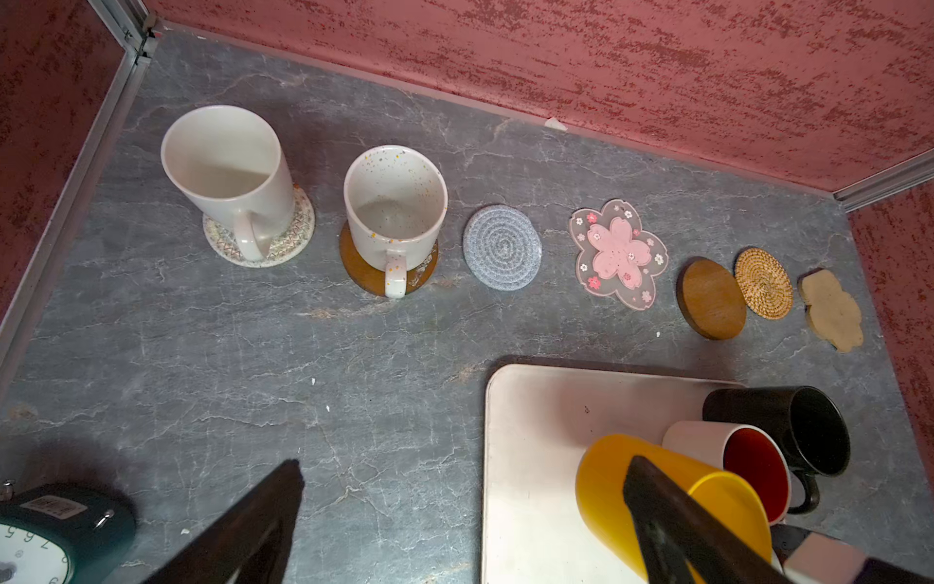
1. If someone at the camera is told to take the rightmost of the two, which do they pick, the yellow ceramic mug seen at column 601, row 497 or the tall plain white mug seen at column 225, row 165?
The yellow ceramic mug.
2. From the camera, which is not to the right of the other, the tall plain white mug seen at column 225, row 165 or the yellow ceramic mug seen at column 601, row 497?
The tall plain white mug.
